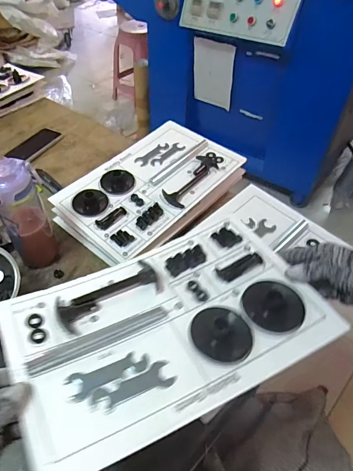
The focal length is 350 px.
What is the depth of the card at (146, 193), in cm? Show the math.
Opposite edges: (82, 245), (230, 149)
Real size ≈ 37.1 cm
Size in pixels = √((230 − 82)² + (245 − 149)²) = 176 px
Distance = focal length × real size ÷ size in pixels = 350 × 37.1 ÷ 176 = 73.8 cm
